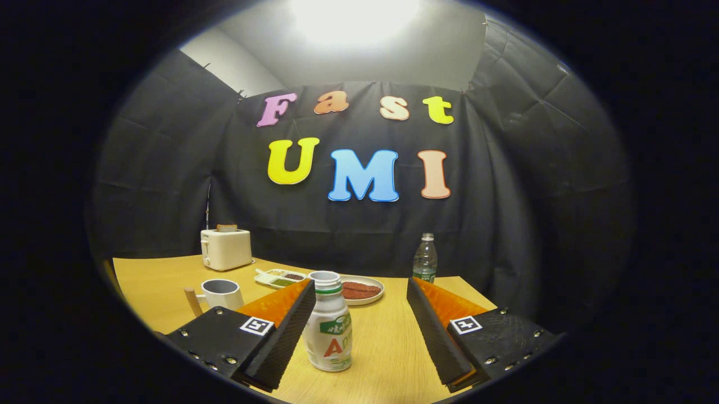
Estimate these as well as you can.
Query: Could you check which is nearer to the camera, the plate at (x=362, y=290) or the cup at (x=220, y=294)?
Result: The cup.
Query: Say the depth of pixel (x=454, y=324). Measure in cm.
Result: 6.7 cm.
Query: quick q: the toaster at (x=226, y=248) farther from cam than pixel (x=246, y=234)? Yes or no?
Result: No.
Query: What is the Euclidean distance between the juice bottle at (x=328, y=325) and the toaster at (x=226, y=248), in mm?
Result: 594 mm.
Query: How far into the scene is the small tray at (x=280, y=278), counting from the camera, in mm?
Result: 520 mm.
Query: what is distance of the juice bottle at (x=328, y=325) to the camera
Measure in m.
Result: 0.149 m.
